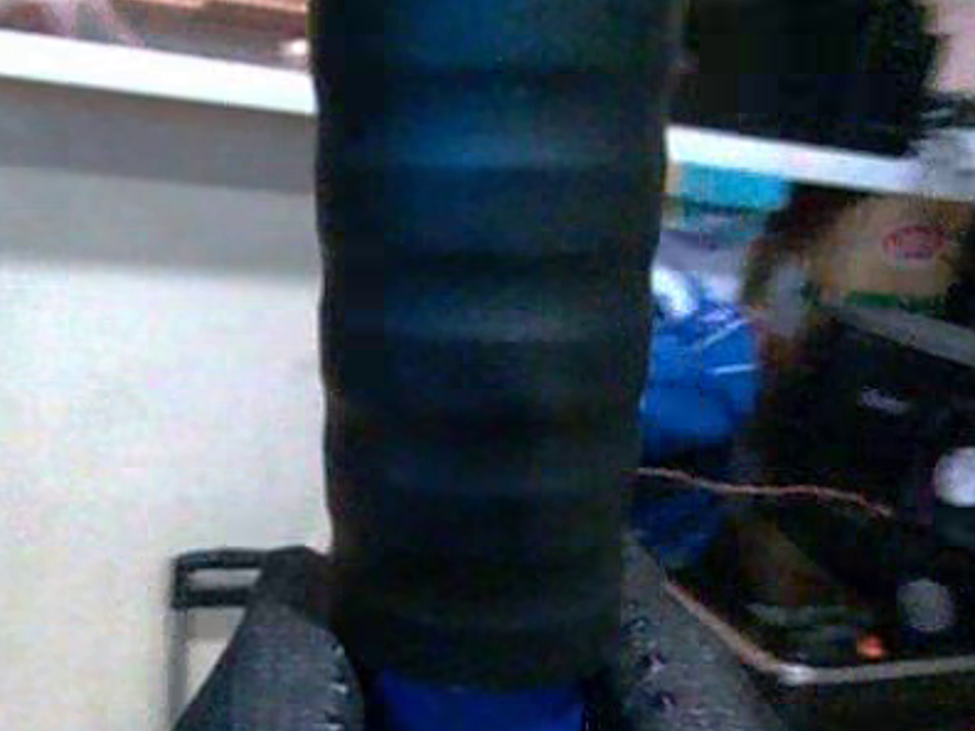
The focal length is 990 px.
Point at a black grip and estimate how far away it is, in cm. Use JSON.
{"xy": [496, 50], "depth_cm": 6.0}
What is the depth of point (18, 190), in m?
1.03
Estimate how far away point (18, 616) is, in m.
1.20
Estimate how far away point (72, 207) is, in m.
1.05
